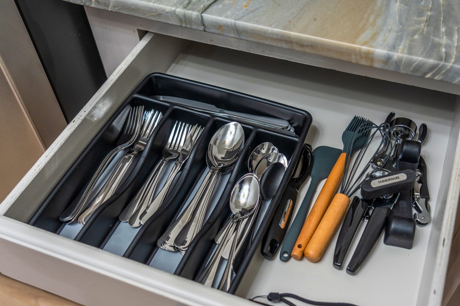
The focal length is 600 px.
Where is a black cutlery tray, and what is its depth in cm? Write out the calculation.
Location: (185, 177)
Endpoints: (33, 225), (307, 112)
Apparent size = sqrt((307 - 33)^2 + (225 - 112)^2) = 296 px
True size: about 36.7 cm
Distance = focal length * true size / apparent size = 600 * 36.7 / 296 = 74.4 cm
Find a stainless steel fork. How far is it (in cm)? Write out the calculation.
Location: (106, 162)
Endpoints: (67, 223), (143, 105)
Apparent size = sqrt((143 - 67)^2 + (223 - 105)^2) = 140 px
True size: about 18.4 cm
Distance = focal length * true size / apparent size = 600 * 18.4 / 140 = 78.9 cm
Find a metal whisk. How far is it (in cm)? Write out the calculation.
Location: (350, 185)
Endpoints: (309, 260), (385, 123)
Apparent size = sqrt((385 - 309)^2 + (260 - 123)^2) = 157 px
True size: about 19.4 cm
Distance = focal length * true size / apparent size = 600 * 19.4 / 157 = 74.1 cm
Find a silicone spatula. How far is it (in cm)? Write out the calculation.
Location: (317, 177)
Endpoints: (282, 261), (329, 147)
Apparent size = sqrt((329 - 282)^2 + (261 - 147)^2) = 123 px
True size: about 15.5 cm
Distance = focal length * true size / apparent size = 600 * 15.5 / 123 = 75.6 cm
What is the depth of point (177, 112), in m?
0.78
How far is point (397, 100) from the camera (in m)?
0.86
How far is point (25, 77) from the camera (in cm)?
88.6
